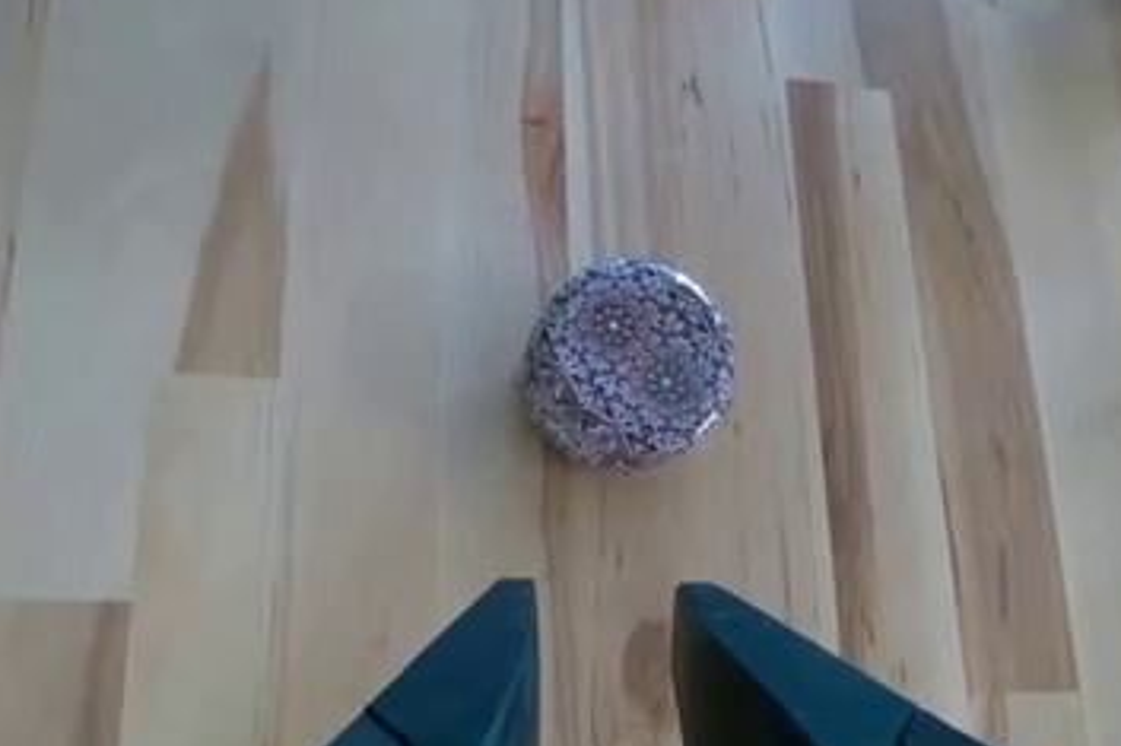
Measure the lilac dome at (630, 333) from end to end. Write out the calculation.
Real span: about 6.4 cm
Endpoints: (630, 258), (630, 468)
Span in pixels = 468 - 258 = 210 px
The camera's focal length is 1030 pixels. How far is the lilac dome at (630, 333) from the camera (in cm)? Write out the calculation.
Distance from the camera = focal length * real span / span in pixels = 1030 * 6.4 / 210 = 31.4 cm
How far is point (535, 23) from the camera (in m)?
0.378
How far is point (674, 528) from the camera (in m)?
0.337
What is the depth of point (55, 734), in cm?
28.5
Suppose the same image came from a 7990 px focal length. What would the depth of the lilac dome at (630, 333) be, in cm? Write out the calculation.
Distance from the camera = focal length * real span / span in pixels = 7990 * 6.4 / 210 = 243.5 cm
